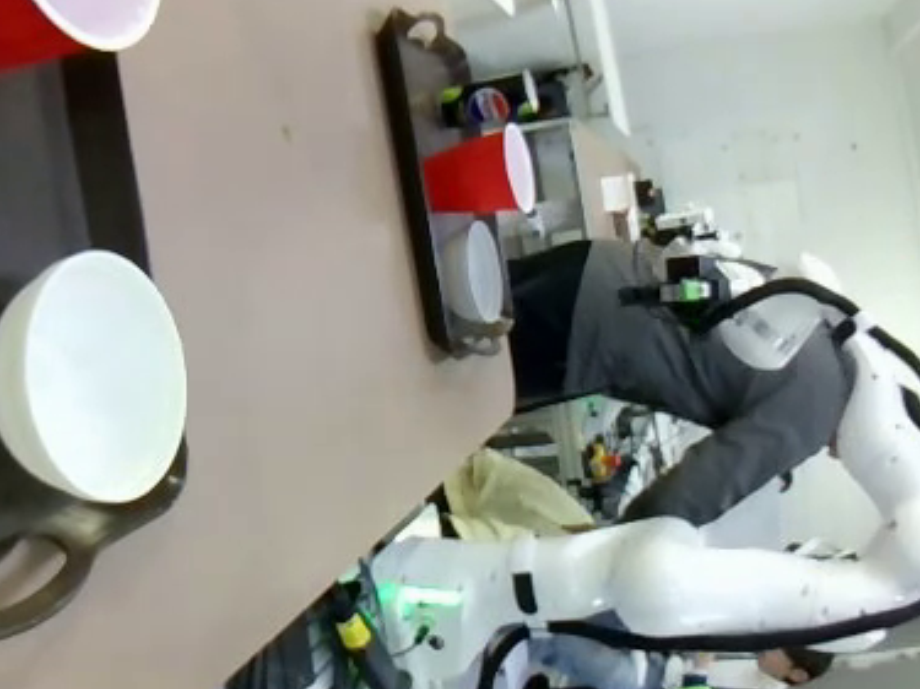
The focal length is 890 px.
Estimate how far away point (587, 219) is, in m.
2.502
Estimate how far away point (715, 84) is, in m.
4.392
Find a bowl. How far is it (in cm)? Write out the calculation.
Pixel: (87, 383)
Endpoints: (85, 251), (85, 498)
Size in pixels = 498 − 251 = 247 px
Real size ≈ 10.8 cm
Depth = focal length × real size ÷ size in pixels = 890 × 10.8 ÷ 247 = 38.9 cm
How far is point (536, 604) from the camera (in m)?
1.081
